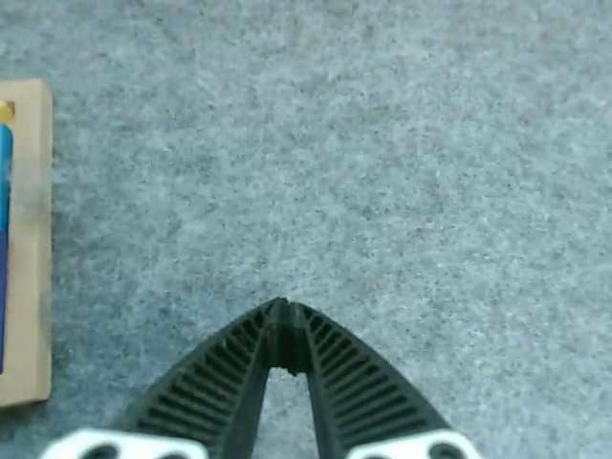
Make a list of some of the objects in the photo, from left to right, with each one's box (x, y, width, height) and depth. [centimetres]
blue marker: [0, 124, 13, 250]; 16.0 cm
wooden tray: [0, 79, 53, 327]; 13.3 cm

